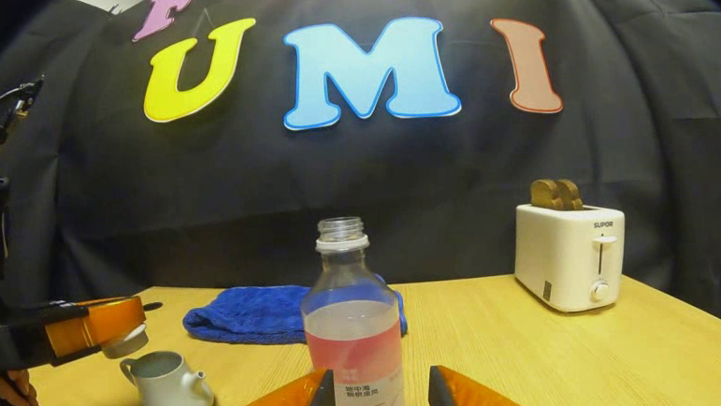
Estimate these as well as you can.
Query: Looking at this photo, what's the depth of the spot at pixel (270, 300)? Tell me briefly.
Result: Approximately 0.400 m.
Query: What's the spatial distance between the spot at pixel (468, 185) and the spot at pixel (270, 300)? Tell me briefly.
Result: 0.411 m
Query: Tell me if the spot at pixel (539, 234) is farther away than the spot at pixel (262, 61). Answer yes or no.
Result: No.
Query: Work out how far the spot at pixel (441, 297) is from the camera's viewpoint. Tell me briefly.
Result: 0.464 m.
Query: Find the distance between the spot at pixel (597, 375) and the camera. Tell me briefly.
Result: 0.164 m or so.
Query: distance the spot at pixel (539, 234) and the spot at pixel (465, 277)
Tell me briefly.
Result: approx 0.208 m
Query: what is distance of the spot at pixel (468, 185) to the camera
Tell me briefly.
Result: Estimated at 0.536 m.
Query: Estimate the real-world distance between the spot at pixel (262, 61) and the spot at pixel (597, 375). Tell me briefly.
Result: I get 0.789 m.
